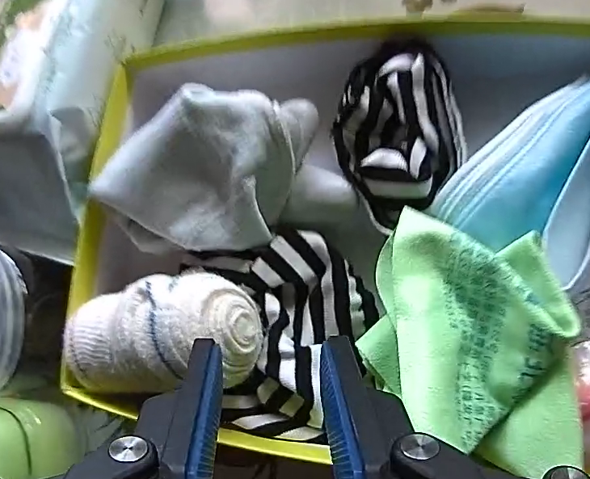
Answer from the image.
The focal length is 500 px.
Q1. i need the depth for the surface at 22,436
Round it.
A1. Approx. 18 centimeters

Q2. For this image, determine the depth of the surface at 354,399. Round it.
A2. Approx. 10 centimeters

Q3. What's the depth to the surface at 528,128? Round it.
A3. Approx. 15 centimeters

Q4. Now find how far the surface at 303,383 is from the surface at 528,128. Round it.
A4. Approx. 11 centimeters

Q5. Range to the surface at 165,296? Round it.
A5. Approx. 15 centimeters

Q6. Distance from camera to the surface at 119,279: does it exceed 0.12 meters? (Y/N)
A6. Y

